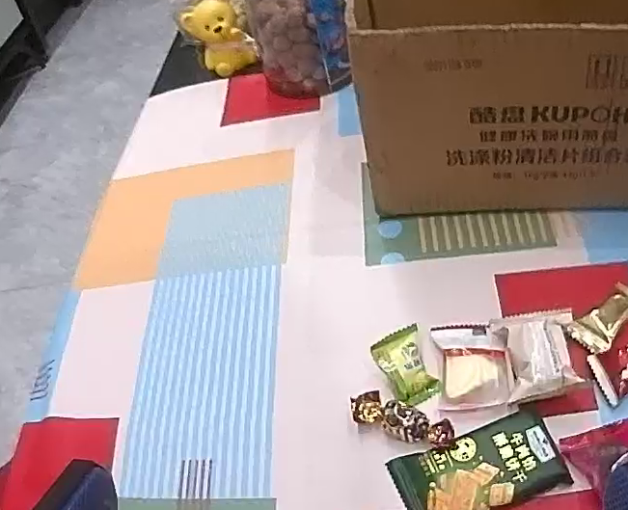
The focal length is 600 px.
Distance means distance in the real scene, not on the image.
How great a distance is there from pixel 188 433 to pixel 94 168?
3.424 feet

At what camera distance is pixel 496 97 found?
0.328 meters

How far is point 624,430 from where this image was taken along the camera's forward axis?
10.67 inches

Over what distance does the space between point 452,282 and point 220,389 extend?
0.164 metres

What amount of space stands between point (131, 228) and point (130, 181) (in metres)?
0.063

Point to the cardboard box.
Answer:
(536, 75)

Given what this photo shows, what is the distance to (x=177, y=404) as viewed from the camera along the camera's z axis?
36.2 centimetres

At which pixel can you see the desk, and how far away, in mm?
(223,335), 388 mm

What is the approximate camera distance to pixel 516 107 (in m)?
0.331

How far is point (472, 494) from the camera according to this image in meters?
0.279

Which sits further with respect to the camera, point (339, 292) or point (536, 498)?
point (339, 292)

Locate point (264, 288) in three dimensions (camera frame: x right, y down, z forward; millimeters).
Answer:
(-34, 23, 407)

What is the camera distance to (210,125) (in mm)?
547

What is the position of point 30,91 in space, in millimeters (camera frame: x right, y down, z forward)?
(-864, -505, 1611)

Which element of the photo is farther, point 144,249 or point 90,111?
point 90,111

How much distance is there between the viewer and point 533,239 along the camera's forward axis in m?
0.387

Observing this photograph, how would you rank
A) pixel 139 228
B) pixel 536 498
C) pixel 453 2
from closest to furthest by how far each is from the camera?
pixel 536 498, pixel 453 2, pixel 139 228

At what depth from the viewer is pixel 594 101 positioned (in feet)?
1.043

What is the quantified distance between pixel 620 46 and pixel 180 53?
50.9 centimetres
